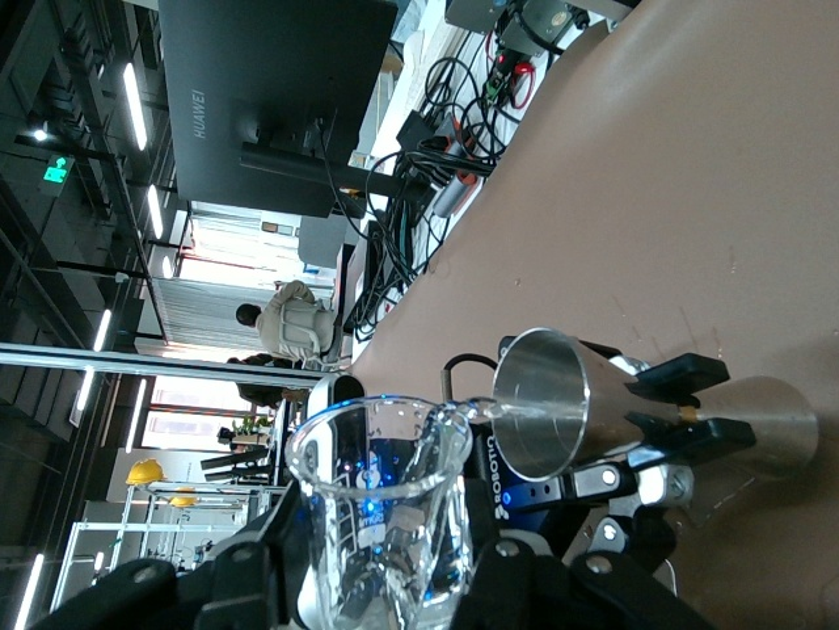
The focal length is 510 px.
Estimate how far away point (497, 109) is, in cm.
63.6
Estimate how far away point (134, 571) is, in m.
0.105
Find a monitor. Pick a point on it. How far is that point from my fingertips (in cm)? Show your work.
Where the fingertips would meet: at (389, 501), depth ≈ 16.4 cm
Monitor: at (262, 105), depth ≈ 83.2 cm
Forward = object depth - fingertip depth = 83.2 - 16.4 = 66.8 cm
Right of the fingertips ≈ -25.3 cm
Down from the fingertips ≈ -40.7 cm
Total distance = √(forward² + right² + down²) = √(66.8² + (-25.3)² + (-40.7)²) = 82.2 cm
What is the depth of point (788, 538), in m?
0.242
